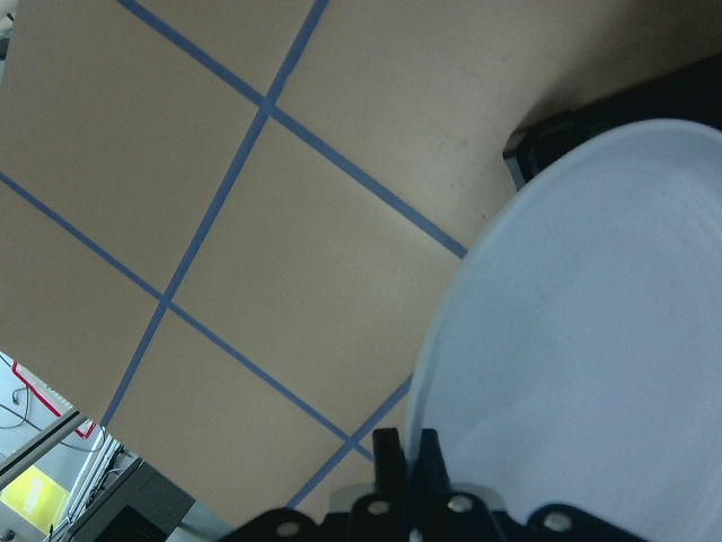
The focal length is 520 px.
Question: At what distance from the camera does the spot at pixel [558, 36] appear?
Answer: Its depth is about 327 mm.

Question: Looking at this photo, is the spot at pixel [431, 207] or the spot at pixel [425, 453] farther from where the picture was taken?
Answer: The spot at pixel [431, 207], I'd say.

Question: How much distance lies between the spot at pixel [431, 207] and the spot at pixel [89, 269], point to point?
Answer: Around 362 mm.

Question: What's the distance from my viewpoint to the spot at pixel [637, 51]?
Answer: The camera is 316 mm from the spot at pixel [637, 51].

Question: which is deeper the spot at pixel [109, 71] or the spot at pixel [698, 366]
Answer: The spot at pixel [109, 71], it's more distant.

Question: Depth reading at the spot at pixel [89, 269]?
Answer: About 534 mm.

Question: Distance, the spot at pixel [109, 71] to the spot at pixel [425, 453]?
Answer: Just about 432 mm.

